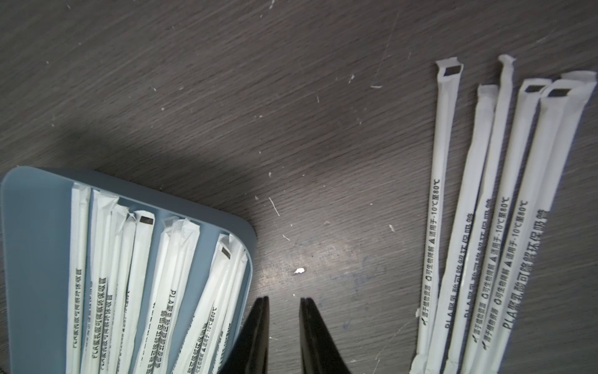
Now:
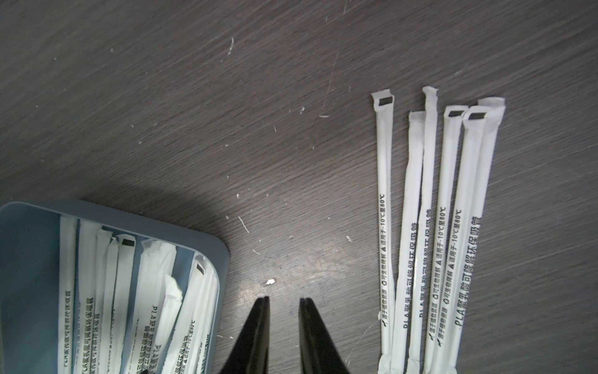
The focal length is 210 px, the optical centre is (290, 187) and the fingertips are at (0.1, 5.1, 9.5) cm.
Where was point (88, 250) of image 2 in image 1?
[101, 226]
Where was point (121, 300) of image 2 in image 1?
[137, 282]
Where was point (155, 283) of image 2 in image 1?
[174, 266]
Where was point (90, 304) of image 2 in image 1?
[102, 284]
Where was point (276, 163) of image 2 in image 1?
[316, 139]
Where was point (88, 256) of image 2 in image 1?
[102, 233]
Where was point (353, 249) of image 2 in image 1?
[395, 240]
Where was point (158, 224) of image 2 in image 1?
[180, 202]
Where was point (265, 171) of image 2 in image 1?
[302, 148]
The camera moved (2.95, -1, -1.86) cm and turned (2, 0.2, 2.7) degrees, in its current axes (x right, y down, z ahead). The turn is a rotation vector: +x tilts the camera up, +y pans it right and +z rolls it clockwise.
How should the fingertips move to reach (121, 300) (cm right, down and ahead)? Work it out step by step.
In image 1: (137, 282)
Lens distortion: small
Without the rotation = (137, 282) rotated by (-2, -0.2, -2.7) degrees = (138, 299)
Disparity in x = 138 - 121 = 17 px
Pixels from centre = 138 - 290 = -152 px
Depth = (focal length · move right - pixels from centre · move ahead) / disparity = (210 · 2.95 - (-152) · (-1.86)) / 17 = (619.5 - 282.72) / 17 = 336.78 / 17 = 19.8 cm
Right of the camera ≈ -16.0 cm
Down from the camera ≈ 10.0 cm
Offset = (right, down, depth) - fingertips = (-16.0, 10.0, 19.8) - (0.1, 5.1, 9.5) = (-16.1, 4.9, 10.3) cm
Would the fingertips close on that exact spot? no
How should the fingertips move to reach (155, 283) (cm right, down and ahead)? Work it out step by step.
In image 1: (174, 266)
Lens distortion: small
Without the rotation = (174, 266) rotated by (-2, -0.2, -2.7) degrees = (175, 280)
Disparity in x = 175 - 155 = 20 px
Pixels from centre = 175 - 290 = -115 px
Depth = (focal length · move right - pixels from centre · move ahead) / disparity = (210 · 2.95 - (-115) · (-1.86)) / 20 = (619.5 - 213.9) / 20 = 405.6 / 20 = 20.3 cm
Right of the camera ≈ -13.1 cm
Down from the camera ≈ 8.7 cm
Offset = (right, down, depth) - fingertips = (-13.1, 8.7, 20.3) - (0.1, 5.1, 9.5) = (-13.2, 3.6, 10.8) cm
Would the fingertips close on that exact spot? no
